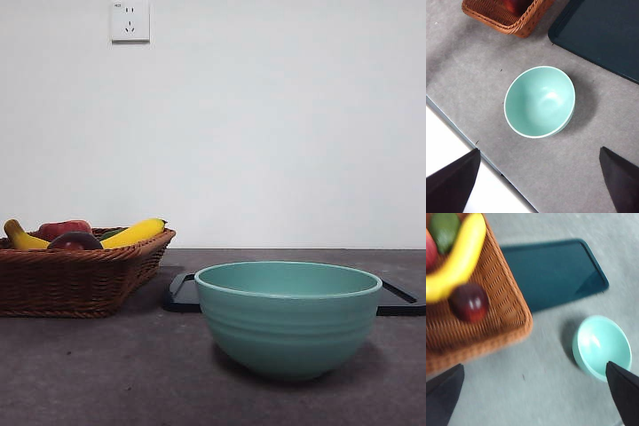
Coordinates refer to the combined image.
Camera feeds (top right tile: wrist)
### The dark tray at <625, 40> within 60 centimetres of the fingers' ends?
yes

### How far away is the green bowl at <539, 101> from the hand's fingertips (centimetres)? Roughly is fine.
25 centimetres

